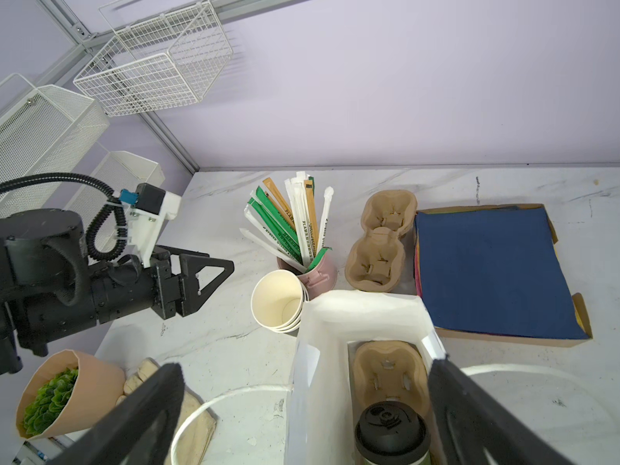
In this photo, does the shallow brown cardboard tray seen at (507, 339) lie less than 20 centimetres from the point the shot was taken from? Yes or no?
no
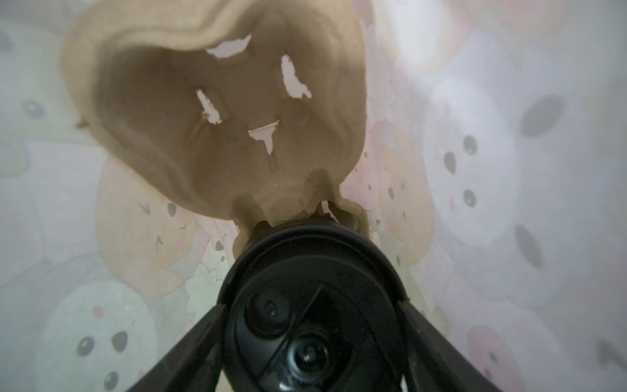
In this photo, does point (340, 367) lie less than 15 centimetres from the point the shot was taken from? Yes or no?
yes
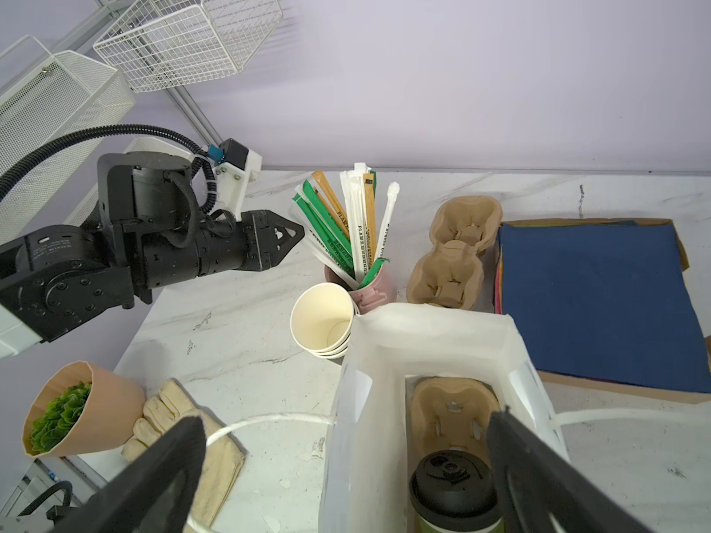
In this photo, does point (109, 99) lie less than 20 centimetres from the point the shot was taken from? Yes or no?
no
